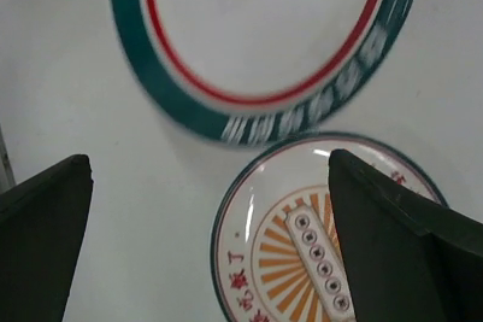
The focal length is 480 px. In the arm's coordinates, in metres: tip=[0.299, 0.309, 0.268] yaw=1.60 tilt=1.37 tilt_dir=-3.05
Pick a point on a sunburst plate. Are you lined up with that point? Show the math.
Sunburst plate: pixel (320, 271)
Where the gripper would land if it went straight down: (319, 271)
Offset right in the picture ≈ 0.001 m
Offset up in the picture ≈ 0.000 m
Picture right, in the arm's axes = (cos(yaw), sin(yaw)) = (cos(1.60), sin(1.60)) = (-0.029, 1.000)
Picture up, in the arm's axes = (-sin(yaw), cos(yaw)) = (-1.000, -0.029)
Move = offset right * picture right + offset up * picture up = 0.001 * (-0.029, 1.000) + 0.000 * (-1.000, -0.029) = (0.000, 0.001) m
Target = tip + move = (0.299, 0.309) + (0.000, 0.001) = (0.299, 0.310) m
Distance to move = sqrt(0.000^2 + 0.001^2) = 0.001 m
Lined up (within 0.02 m)? 0.001 < 0.02, so yes
